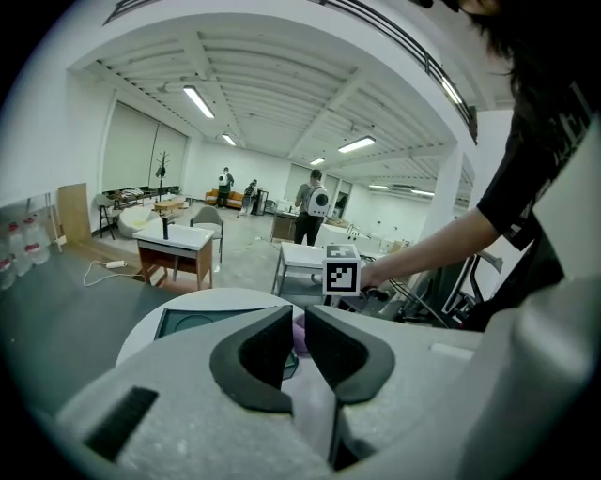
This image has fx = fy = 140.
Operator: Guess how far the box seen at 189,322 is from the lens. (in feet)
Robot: 0.7
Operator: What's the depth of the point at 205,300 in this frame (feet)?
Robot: 1.1
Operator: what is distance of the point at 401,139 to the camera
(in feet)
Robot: 7.0
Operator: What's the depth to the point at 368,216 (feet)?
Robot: 16.0
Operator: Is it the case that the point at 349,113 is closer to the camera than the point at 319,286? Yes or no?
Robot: no
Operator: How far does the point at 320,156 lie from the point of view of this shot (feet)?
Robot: 14.6
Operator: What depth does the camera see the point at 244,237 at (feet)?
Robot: 10.5
